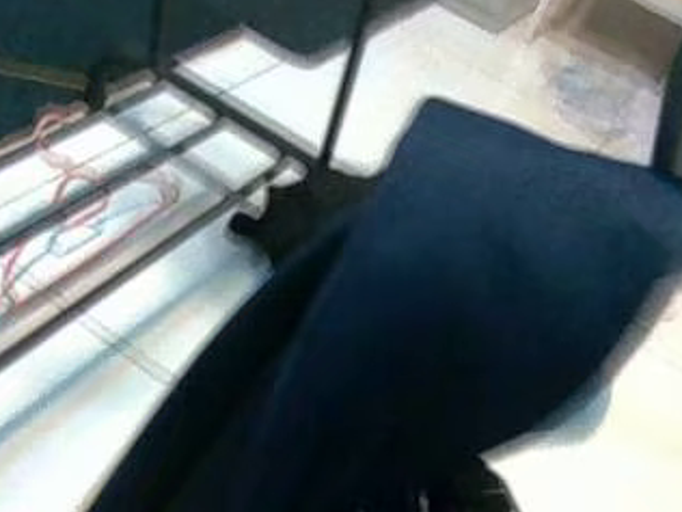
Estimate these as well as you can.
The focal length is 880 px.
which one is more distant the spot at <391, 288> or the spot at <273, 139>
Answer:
the spot at <273, 139>
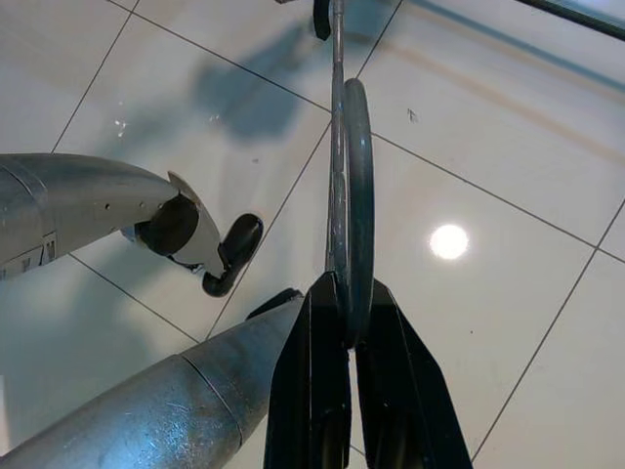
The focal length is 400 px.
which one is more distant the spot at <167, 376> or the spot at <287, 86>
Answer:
the spot at <287, 86>
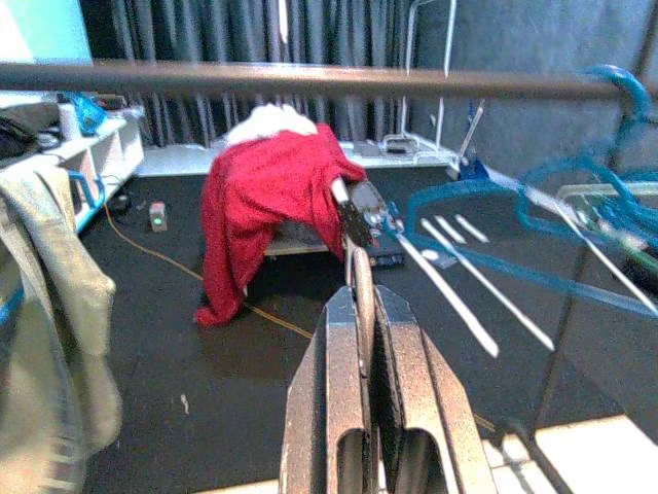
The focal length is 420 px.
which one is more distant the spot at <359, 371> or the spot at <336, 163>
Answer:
the spot at <336, 163>
